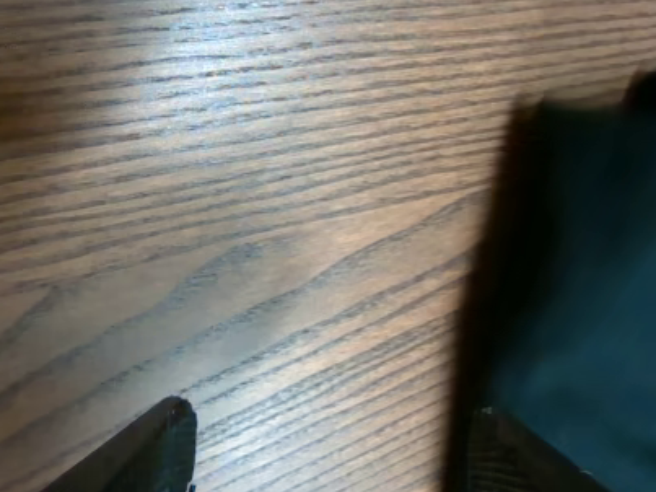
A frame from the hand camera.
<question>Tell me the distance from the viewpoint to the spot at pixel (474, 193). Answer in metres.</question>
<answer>Approx. 0.179 metres</answer>
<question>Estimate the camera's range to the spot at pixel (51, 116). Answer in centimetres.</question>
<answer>Approx. 12.8 centimetres</answer>
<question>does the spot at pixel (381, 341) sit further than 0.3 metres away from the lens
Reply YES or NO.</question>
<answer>NO</answer>
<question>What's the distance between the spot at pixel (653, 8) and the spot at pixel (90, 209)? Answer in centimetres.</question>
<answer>Approx. 19.7 centimetres</answer>
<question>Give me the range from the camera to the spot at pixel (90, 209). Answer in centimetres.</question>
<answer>Approx. 13.7 centimetres</answer>
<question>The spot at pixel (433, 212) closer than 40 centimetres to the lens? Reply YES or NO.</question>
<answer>YES</answer>
